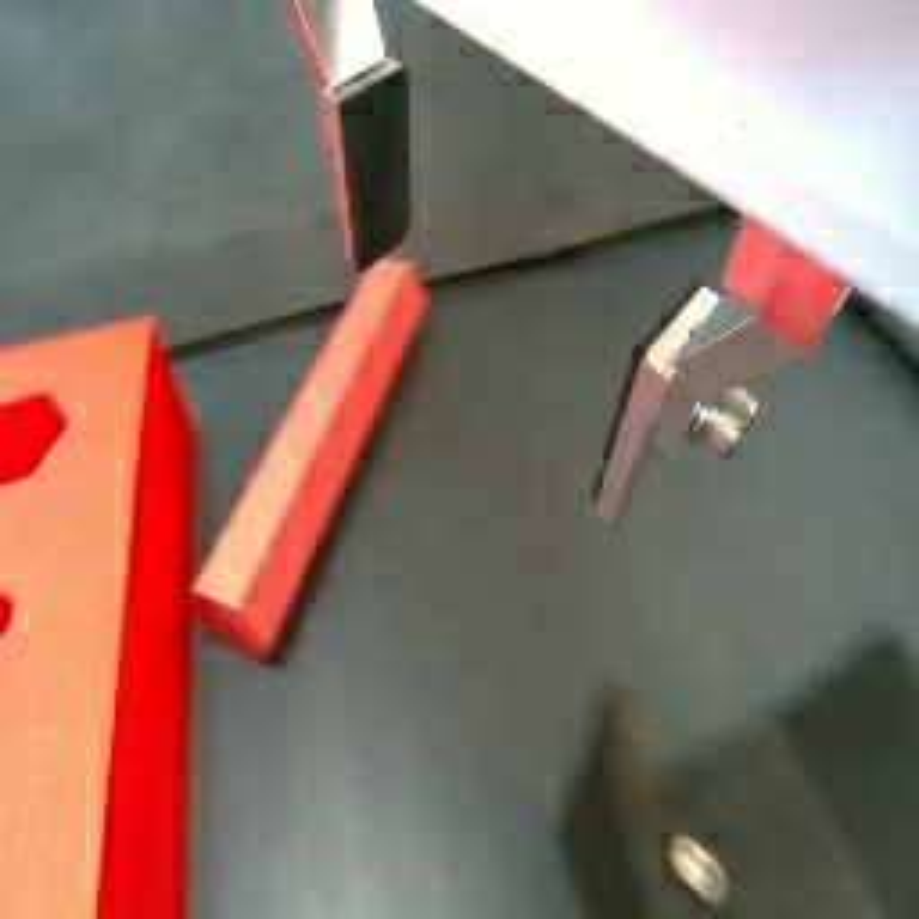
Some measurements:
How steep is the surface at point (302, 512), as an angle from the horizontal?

About 67 deg.

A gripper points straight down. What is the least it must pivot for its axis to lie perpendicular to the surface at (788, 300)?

About 80 deg.

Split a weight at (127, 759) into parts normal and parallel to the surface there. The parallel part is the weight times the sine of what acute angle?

About 90 deg.

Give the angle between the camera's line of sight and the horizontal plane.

About 49 deg.

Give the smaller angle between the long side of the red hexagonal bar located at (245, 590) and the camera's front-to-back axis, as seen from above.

About 20 deg.

